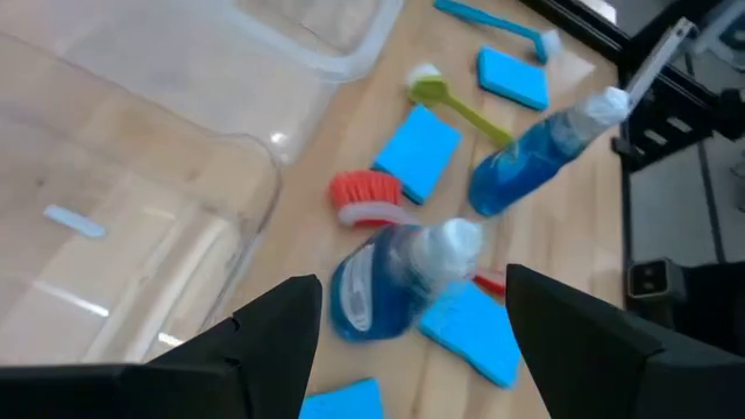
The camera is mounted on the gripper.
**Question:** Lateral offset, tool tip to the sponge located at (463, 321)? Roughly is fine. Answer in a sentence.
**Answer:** The sideways correction needed to align the end effector with the sponge located at (463, 321) is 7 centimeters to the right.

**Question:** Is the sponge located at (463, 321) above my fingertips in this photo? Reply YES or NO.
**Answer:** NO.

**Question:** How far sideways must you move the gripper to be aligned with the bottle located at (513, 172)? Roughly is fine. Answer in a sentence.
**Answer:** The off-center distance of the bottle located at (513, 172) from the gripper centerline is 12 centimeters to the right.

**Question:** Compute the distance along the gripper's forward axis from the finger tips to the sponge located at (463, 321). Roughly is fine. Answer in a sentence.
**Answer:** Moving straight along its axis, the tool tip reaches the level of the sponge located at (463, 321) after 18 centimeters.

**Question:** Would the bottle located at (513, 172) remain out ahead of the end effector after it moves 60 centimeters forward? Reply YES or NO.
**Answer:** NO

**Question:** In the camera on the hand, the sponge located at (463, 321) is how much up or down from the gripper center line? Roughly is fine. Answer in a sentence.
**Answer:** The gripper's vertical error to the sponge located at (463, 321), expressed in its own frame, is 15 centimeters down.

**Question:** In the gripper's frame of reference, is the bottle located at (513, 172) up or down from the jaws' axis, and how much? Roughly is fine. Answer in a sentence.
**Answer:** The gripper's vertical error to the bottle located at (513, 172), expressed in its own frame, is 3 centimeters down.

